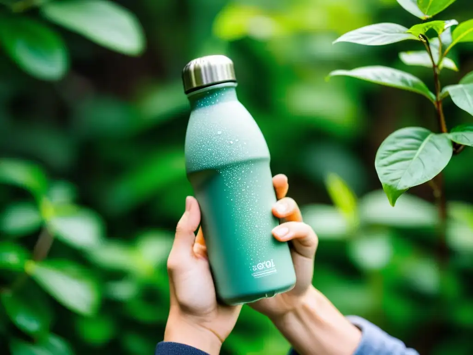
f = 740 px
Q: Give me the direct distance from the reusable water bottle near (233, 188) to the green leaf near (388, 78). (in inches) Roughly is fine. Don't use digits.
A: Seven inches.
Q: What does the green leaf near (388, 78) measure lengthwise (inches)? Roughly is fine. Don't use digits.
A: Four inches.
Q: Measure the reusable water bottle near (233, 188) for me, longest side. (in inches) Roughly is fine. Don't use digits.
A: Nine inches.
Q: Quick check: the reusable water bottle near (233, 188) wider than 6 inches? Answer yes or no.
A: No.
